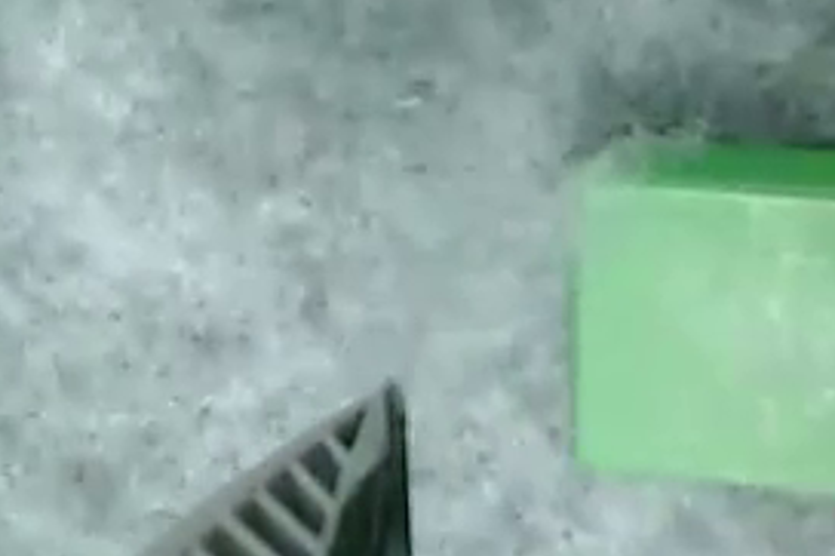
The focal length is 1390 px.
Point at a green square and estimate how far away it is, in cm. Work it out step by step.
Position in the image: (762, 287)
Edge pixels: (743, 483), (776, 147)
Apparent size = √((776 - 743)² + (483 - 147)²) = 338 px
Actual size ≈ 3.3 cm
Distance from the camera = focal length · actual size / apparent size = 1390 · 3.3 / 338 = 13.6 cm
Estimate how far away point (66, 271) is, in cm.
13.1
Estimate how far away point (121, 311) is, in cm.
13.3
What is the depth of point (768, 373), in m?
0.128
